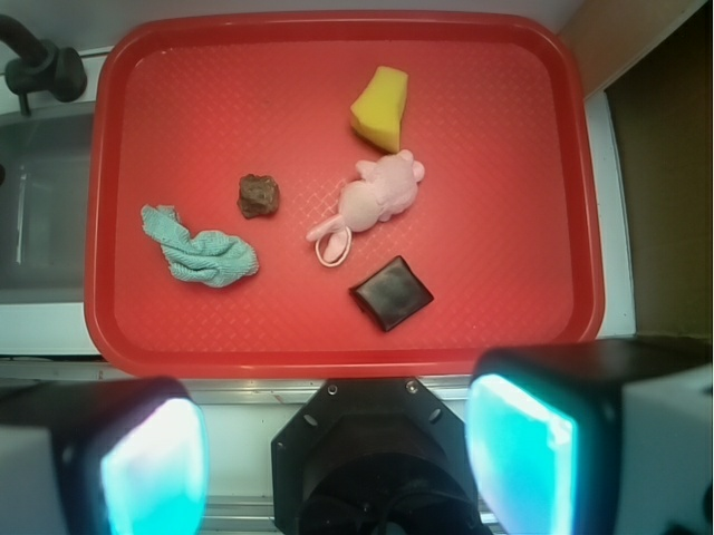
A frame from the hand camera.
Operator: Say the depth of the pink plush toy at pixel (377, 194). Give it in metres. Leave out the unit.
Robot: 0.259
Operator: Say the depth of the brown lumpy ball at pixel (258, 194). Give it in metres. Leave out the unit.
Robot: 0.268
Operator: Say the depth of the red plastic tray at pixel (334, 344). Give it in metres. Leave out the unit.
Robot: 0.287
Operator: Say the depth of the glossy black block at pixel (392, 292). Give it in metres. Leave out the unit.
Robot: 0.271
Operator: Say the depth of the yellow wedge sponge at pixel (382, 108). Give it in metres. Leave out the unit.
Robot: 0.269
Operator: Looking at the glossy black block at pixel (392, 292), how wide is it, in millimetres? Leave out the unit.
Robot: 45
